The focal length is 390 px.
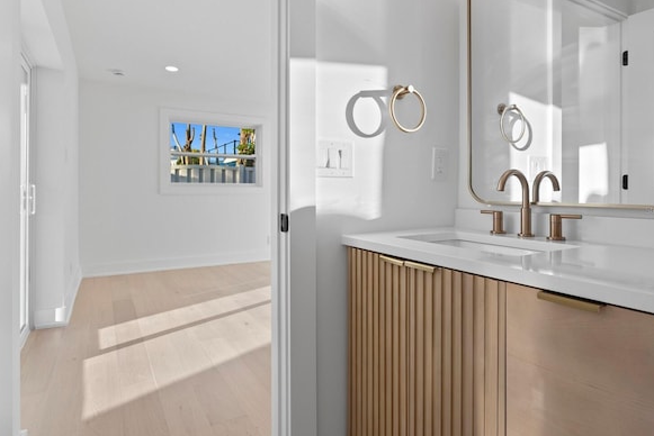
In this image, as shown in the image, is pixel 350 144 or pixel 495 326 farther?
pixel 350 144

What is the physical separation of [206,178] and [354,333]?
14.4 feet

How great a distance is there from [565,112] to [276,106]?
0.93m

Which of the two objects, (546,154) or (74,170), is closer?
(546,154)

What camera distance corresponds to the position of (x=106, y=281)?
428 centimetres

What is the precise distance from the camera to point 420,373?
41.5 inches

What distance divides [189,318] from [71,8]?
238 centimetres

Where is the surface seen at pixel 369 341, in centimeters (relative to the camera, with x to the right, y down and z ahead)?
(13, 39, 125)

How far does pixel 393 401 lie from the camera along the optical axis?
115cm

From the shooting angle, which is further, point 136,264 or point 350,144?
point 136,264

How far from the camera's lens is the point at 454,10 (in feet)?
5.15

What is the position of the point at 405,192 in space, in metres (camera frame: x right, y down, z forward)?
(0.30, -0.10, 1.48)

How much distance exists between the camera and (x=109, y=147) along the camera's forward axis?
15.0ft

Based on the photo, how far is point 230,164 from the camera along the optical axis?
17.9 ft

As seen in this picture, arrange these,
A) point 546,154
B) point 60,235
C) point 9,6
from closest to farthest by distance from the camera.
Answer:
point 9,6
point 546,154
point 60,235

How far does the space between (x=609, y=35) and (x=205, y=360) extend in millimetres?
2380

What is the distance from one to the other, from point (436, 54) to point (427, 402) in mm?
1243

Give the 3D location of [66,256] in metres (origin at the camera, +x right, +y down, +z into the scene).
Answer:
(-2.09, 0.31, 3.17)

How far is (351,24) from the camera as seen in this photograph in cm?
133

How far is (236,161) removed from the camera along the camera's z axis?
5493 millimetres

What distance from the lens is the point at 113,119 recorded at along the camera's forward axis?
4.56m

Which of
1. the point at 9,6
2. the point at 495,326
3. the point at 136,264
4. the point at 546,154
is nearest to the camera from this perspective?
the point at 495,326

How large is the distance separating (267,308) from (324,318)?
2.10 m
